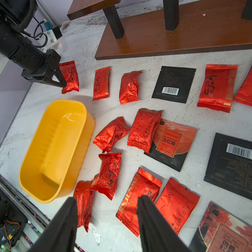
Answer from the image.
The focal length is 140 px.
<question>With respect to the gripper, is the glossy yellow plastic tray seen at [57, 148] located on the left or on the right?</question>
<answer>Left, I think.</answer>
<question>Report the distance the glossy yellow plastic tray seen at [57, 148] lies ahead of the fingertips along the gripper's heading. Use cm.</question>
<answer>The glossy yellow plastic tray seen at [57, 148]: 30.0 centimeters.</answer>
